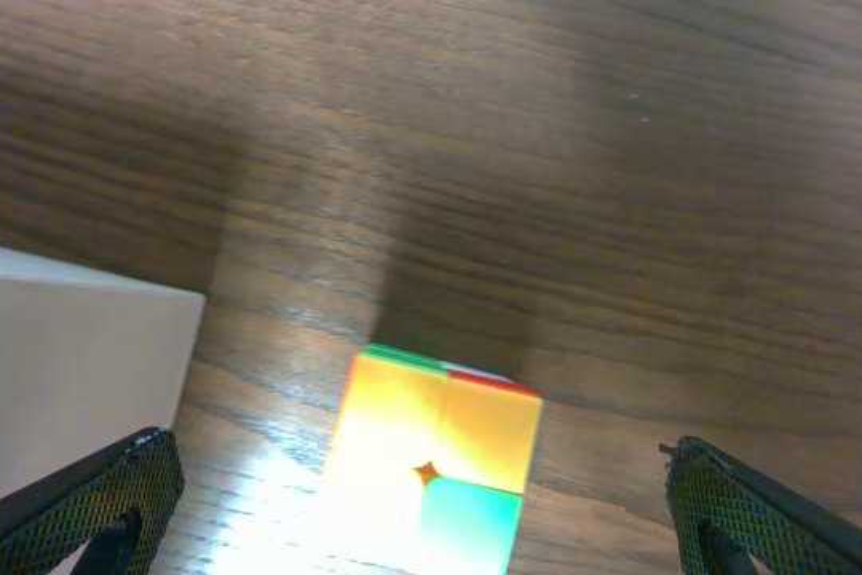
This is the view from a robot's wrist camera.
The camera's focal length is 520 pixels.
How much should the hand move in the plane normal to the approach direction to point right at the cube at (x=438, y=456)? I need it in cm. 0.5 centimetres right, then 2.1 centimetres down.
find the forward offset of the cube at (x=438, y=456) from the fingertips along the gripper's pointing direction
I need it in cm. About 2.8 centimetres.
